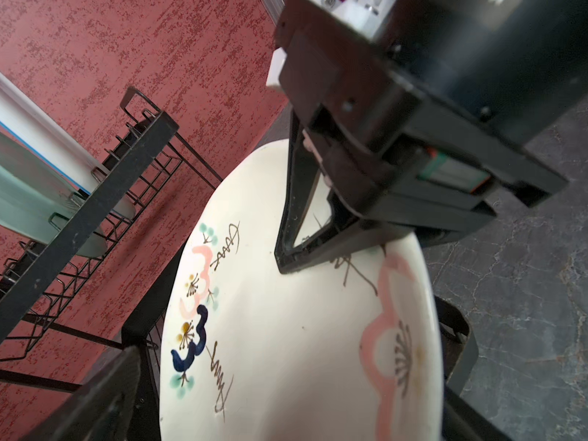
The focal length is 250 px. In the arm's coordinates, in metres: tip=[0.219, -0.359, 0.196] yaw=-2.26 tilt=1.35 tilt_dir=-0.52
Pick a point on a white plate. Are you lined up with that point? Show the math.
White plate: at (302, 342)
Where the gripper would land, going straight down: (399, 435)
Offset right in the picture ≈ 0.002 m
Offset up in the picture ≈ 0.018 m
Picture right, in the arm's axes = (cos(yaw), sin(yaw)) = (cos(-2.26), sin(-2.26)) = (-0.636, -0.772)
Picture up, in the arm's axes = (-sin(yaw), cos(yaw)) = (0.772, -0.636)
Move = offset right * picture right + offset up * picture up = 0.002 * (-0.636, -0.772) + 0.018 * (0.772, -0.636) = (0.013, -0.013) m
Target = tip + move = (0.219, -0.359) + (0.013, -0.013) = (0.232, -0.372) m
Distance to move = sqrt(0.013^2 + (-0.013)^2) = 0.018 m
Lined up (within 0.02 m)? 0.018 < 0.02, so yes
